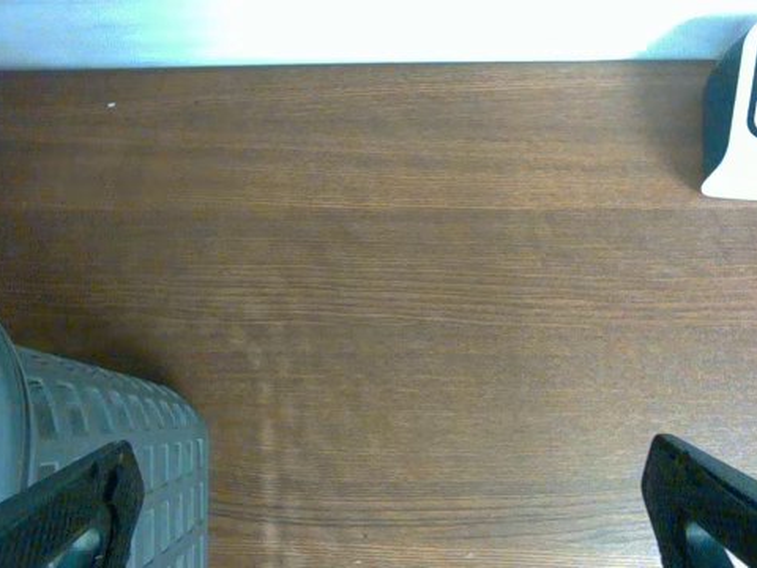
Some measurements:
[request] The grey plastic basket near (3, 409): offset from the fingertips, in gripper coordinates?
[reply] Left 13.0 centimeters, down 3.9 centimeters, forward 6.3 centimeters
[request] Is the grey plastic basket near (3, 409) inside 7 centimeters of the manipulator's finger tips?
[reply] No
